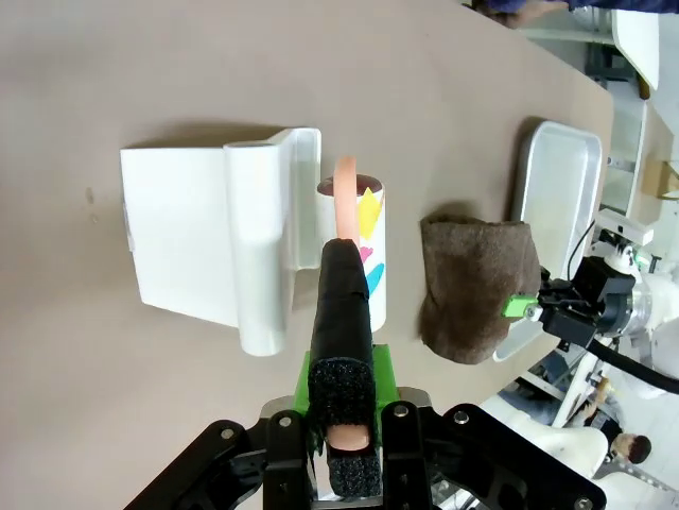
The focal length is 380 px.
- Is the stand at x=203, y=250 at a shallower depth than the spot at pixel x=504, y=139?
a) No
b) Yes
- b
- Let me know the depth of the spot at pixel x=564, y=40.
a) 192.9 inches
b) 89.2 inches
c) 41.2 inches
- b
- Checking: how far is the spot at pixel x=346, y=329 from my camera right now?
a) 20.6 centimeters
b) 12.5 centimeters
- b
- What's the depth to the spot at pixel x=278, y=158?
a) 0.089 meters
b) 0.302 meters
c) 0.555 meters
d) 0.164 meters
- d
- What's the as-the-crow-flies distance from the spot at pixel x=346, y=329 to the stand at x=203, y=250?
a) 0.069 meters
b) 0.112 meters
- b
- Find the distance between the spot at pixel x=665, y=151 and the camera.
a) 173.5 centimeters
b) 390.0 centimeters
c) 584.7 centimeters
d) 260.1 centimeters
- a
